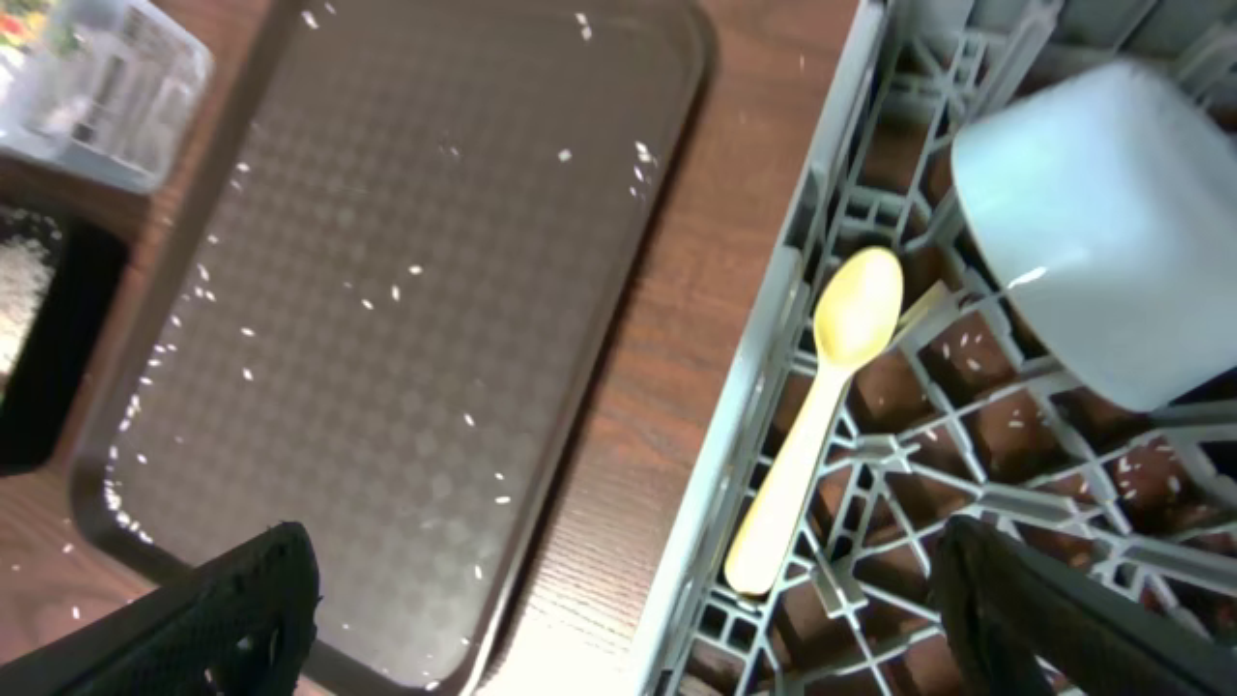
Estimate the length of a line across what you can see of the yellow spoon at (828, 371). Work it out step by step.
Physical span ~ 15.8 cm
Edge pixels: (729, 582), (886, 252)
Span in pixels = sqrt((886 - 729)**2 + (582 - 252)**2) = 365 px
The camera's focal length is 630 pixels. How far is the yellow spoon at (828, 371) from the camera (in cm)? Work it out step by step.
Depth = focal length * physical span / span in pixels = 630 * 15.8 / 365 = 27.3 cm
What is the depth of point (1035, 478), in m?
0.260
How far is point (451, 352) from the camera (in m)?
0.346
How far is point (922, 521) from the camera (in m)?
0.270
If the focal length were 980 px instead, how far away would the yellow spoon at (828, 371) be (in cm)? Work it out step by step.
Depth = focal length * physical span / span in pixels = 980 * 15.8 / 365 = 42.4 cm
